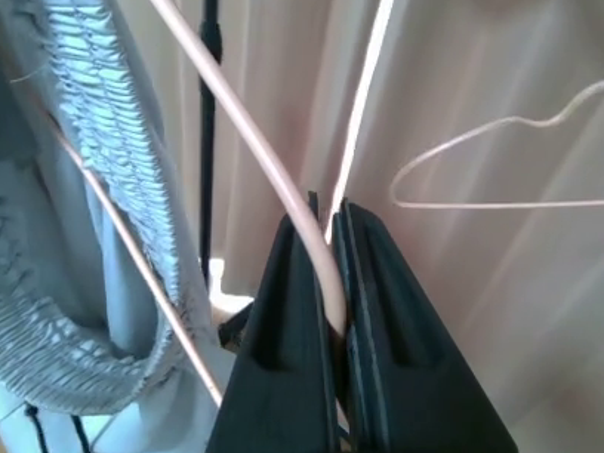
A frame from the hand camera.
**The surface at (335, 144) or the surface at (499, 178), which one's closer?**
The surface at (499, 178) is closest.

**What's the range from the camera to the surface at (588, 8)? Answer in centimeters.**
The depth is 50.1 cm.

**What's the distance from my viewpoint to the surface at (410, 110)? Answer in centimeters.**
66.4 cm.

**Is the surface at (243, 298) nearer the camera than the surface at (407, 99) is?**
No.

**More than 100 cm between the camera and the surface at (453, 153)?**
No.

**how far apart the surface at (588, 8) and the surface at (335, 144)
Answer in centimeters.**
Looks like 38.6 cm.

**I want to know how far the surface at (453, 153) is from the surface at (410, 110). Answer in centimeters.**
That's roughly 8.9 cm.

